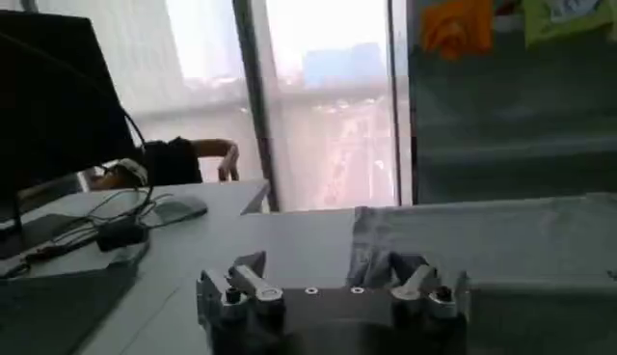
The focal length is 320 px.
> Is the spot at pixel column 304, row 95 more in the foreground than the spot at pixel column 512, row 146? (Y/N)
N
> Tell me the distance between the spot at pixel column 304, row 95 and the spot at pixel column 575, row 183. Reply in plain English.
A straight line from the spot at pixel column 304, row 95 to the spot at pixel column 575, row 183 would be 1.24 m long.
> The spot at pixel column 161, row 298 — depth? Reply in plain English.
From the look of it, the spot at pixel column 161, row 298 is 0.37 m from the camera.
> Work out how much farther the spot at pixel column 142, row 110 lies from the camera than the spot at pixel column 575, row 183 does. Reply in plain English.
The depth of the spot at pixel column 142, row 110 exceeds that of the spot at pixel column 575, row 183 by 0.54 m.
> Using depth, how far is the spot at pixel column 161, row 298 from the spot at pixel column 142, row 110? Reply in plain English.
The segment joining the spot at pixel column 161, row 298 and the spot at pixel column 142, row 110 has a length of 1.74 m.
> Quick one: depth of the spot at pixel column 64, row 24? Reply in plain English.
The spot at pixel column 64, row 24 appears at a camera distance of 0.67 m.
